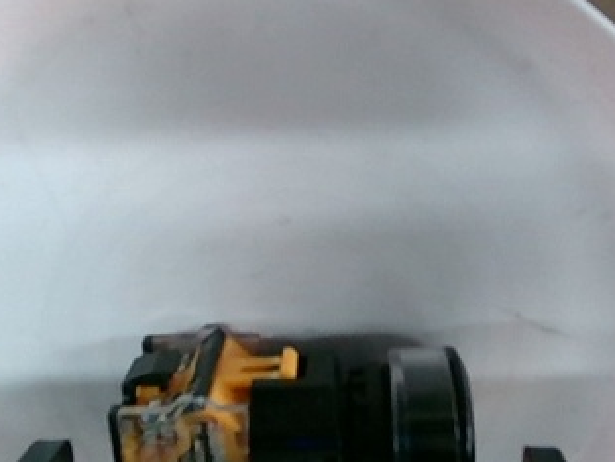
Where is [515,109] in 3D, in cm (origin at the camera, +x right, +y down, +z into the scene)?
(3.9, -2.3, 14.1)

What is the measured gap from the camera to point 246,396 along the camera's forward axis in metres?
0.137

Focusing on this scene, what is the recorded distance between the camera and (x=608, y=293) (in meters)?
0.155

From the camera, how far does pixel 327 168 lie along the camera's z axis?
5.74 inches

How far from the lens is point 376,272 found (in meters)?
0.154

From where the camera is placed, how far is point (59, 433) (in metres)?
0.163

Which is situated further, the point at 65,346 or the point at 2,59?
the point at 65,346

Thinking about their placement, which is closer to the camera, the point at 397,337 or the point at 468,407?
the point at 468,407

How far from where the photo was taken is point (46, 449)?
0.149 metres

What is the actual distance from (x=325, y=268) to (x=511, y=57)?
0.178 feet

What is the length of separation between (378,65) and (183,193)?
0.044 m

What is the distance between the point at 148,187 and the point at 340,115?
3.9 centimetres

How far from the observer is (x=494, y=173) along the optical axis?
14.6 centimetres

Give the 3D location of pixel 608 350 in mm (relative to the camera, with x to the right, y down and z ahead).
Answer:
(64, 25, 159)

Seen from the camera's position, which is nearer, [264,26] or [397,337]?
[264,26]

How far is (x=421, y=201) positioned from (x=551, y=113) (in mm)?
30

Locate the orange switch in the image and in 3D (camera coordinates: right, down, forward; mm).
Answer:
[293,453], at (-2, 38, 132)

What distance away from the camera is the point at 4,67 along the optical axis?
0.437 ft
